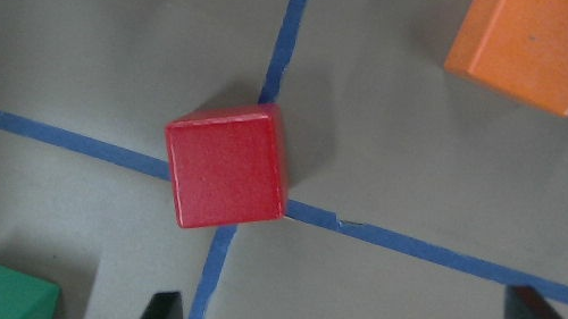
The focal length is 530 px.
Question: Gripper-to-red block at (224,152) alignment offset, please.
Answer: It needs 4.6 centimeters left and 3.0 centimeters up.

Question: if the hand moves 5 centimeters straight ahead, does it still fall short of the red block at (224,152)
Answer: Yes

